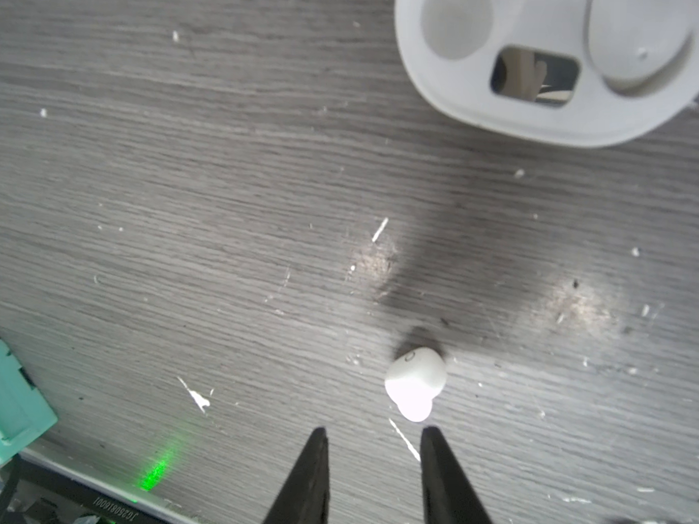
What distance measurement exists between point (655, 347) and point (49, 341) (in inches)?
10.65

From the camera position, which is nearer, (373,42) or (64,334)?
(373,42)

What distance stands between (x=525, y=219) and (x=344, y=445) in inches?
4.65

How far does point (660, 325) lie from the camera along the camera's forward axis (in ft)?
0.290

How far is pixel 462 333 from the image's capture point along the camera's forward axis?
0.364 feet

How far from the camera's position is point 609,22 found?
0.055 m

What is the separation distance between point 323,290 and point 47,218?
12.9 centimetres

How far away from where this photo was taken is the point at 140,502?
24.1 cm

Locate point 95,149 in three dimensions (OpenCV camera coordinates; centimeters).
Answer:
(-9.2, -3.9, 13.3)

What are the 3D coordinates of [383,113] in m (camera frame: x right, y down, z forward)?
(0.010, -0.038, 0.092)

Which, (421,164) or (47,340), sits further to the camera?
(47,340)

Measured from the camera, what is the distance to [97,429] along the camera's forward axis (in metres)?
0.223

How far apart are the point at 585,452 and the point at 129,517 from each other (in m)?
0.278

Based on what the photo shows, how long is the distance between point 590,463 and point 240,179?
0.151 meters

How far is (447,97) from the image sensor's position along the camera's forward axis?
2.77 inches

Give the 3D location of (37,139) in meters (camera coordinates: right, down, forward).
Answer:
(-0.119, -0.045, 0.140)

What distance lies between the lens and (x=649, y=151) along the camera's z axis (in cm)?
7.4

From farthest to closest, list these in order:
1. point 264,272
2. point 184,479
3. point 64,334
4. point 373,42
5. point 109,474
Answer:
point 109,474 → point 184,479 → point 64,334 → point 264,272 → point 373,42

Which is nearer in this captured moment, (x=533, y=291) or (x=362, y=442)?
(x=533, y=291)

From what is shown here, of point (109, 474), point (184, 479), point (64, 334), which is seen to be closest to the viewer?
point (64, 334)

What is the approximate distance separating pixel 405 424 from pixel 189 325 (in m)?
0.099

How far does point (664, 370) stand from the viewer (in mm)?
93

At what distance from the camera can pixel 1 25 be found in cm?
12.4
